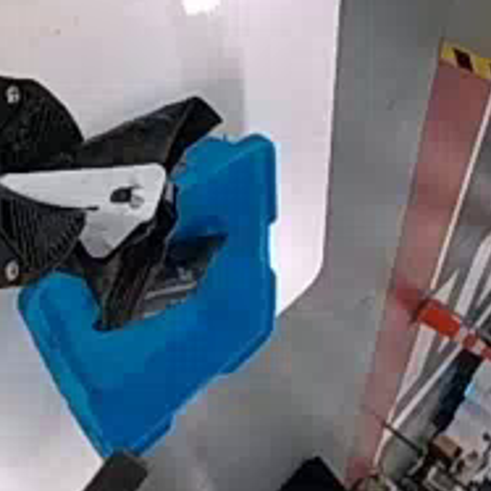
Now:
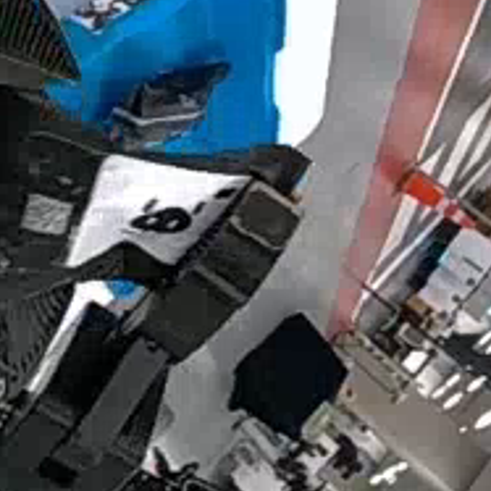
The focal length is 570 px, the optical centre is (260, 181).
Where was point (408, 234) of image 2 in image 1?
[428, 367]
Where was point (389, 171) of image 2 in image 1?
[404, 300]
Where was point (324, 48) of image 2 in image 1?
[320, 207]
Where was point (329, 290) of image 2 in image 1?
[347, 430]
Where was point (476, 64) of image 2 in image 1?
[482, 190]
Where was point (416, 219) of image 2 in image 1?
[434, 350]
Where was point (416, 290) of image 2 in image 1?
[442, 427]
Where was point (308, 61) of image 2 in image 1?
[305, 220]
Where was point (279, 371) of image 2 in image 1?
out of view
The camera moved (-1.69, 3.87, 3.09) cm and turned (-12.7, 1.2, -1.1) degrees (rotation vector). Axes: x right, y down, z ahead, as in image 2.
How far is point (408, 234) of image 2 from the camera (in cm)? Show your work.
In image 1: (428, 367)
Lens distortion: small
With the camera's turn undone = (428, 367) rotated by (12.7, -1.2, 1.1) degrees = (406, 237)
Shift in y = 237 − 234 = 3 px, too small to triangulate
Depth by eye ≈ 645.4 cm
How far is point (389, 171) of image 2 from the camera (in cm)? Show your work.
In image 1: (404, 300)
Lens distortion: small
With the camera's turn undone = (404, 300) rotated by (12.7, -1.2, 1.1) degrees = (387, 174)
Shift in y = 174 − 171 = 3 px, too small to triangulate
Depth by eye ≈ 448.1 cm
